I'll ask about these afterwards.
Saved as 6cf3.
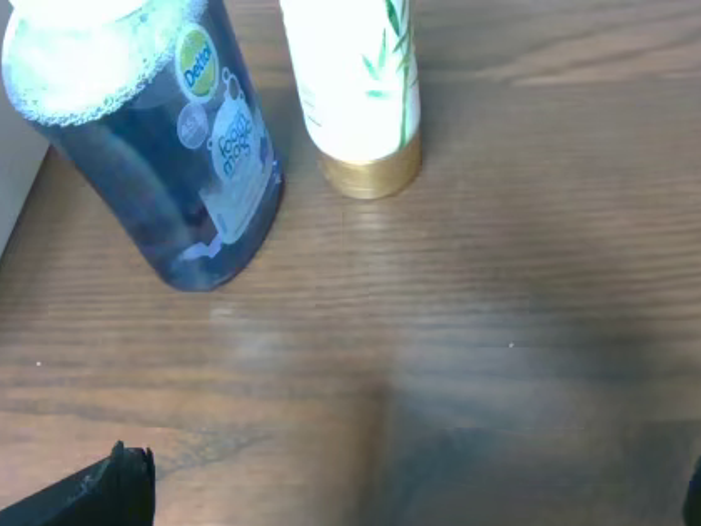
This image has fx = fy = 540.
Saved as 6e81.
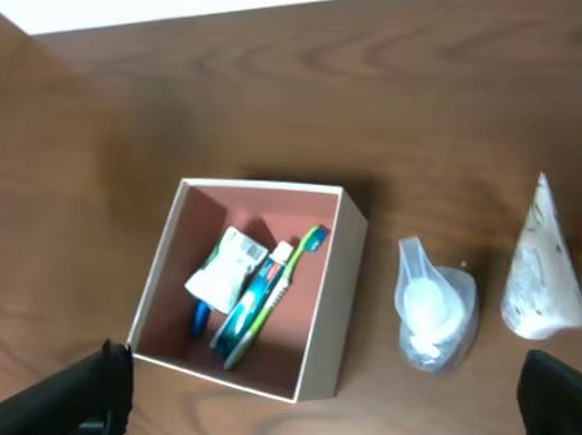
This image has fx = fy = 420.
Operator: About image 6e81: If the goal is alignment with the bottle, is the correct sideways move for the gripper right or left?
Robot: right
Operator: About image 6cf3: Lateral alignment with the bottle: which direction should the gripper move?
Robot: left
